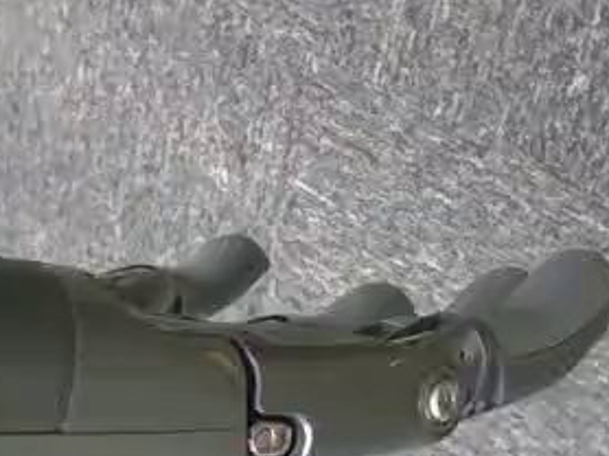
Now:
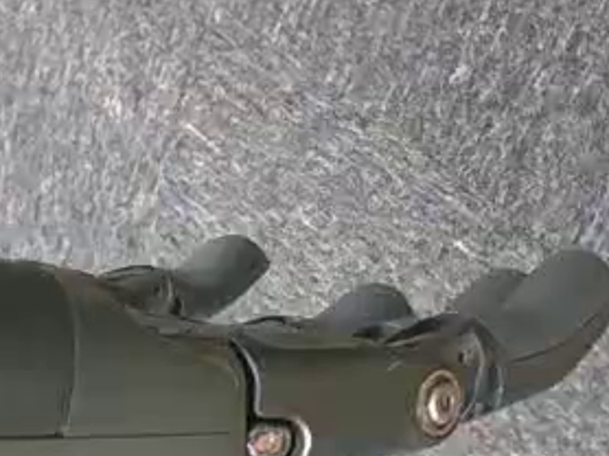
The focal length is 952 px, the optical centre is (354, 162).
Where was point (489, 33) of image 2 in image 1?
[604, 37]
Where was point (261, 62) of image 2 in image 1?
[365, 105]
